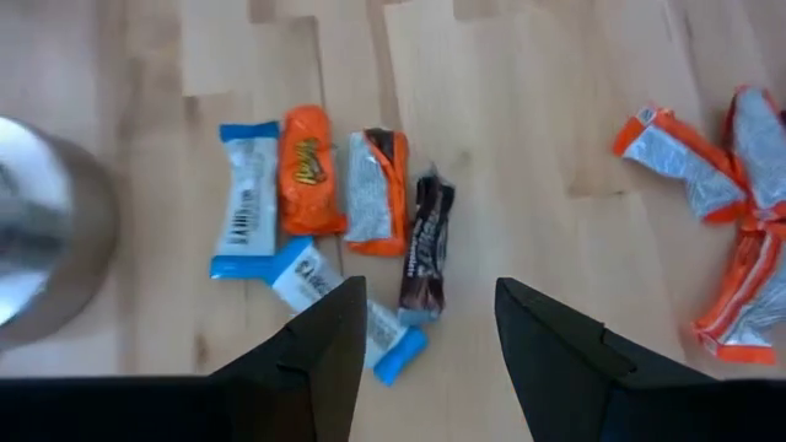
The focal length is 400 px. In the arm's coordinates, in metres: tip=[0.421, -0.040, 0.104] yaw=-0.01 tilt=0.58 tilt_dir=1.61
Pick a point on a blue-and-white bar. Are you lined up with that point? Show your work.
Blue-and-white bar: at (383, 332)
Spot straight below the gripper: (424, 304)
Gap right in the image: about -0.021 m
Gap up in the image: about -0.013 m
Image right, in the arm's axes = (cos(yaw), sin(yaw)) = (cos(-0.01), sin(-0.01)) = (1.000, -0.010)
Image up, in the arm's axes = (-sin(yaw), cos(yaw)) = (0.010, 1.000)
Move = gap right * image right + gap up * image up = -0.021 * (1.000, -0.010) + (-0.013) * (0.010, 1.000) = (-0.021, -0.013) m
New position = tip + move = (0.421, -0.040) + (-0.021, -0.013) = (0.400, -0.053) m
Distance to move = sqrt((-0.021)^2 + (-0.013)^2) = 0.025 m
Lined up (within 0.02 m)? 0.025 >= 0.02, so no
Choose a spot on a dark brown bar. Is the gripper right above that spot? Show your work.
Dark brown bar: at (428, 246)
Spot straight below the gripper: (424, 304)
Gap right in the image: about 0.003 m
Gap up in the image: about 0.030 m
Image right, in the arm's axes = (cos(yaw), sin(yaw)) = (cos(-0.01), sin(-0.01)) = (1.000, -0.010)
Image up, in the arm's axes = (-sin(yaw), cos(yaw)) = (0.010, 1.000)
Move = gap right * image right + gap up * image up = 0.003 * (1.000, -0.010) + 0.030 * (0.010, 1.000) = (0.003, 0.030) m
New position = tip + move = (0.421, -0.040) + (0.003, 0.030) = (0.424, -0.010) m
Distance to move = sqrt(0.003^2 + 0.030^2) = 0.030 m
Lined up (within 0.02 m)? 0.030 >= 0.02, so no
